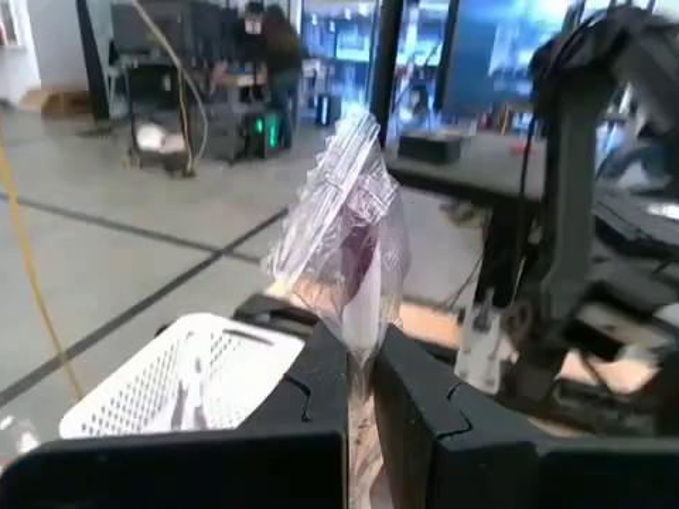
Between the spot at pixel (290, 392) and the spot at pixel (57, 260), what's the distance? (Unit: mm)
2850 mm

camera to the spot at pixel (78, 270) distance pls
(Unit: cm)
237.7 cm

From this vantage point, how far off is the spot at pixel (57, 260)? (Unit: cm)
245.3 cm

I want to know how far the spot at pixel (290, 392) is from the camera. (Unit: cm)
7.0 cm

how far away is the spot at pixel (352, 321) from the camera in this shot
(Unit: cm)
9.1 cm

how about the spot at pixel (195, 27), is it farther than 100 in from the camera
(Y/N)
Y

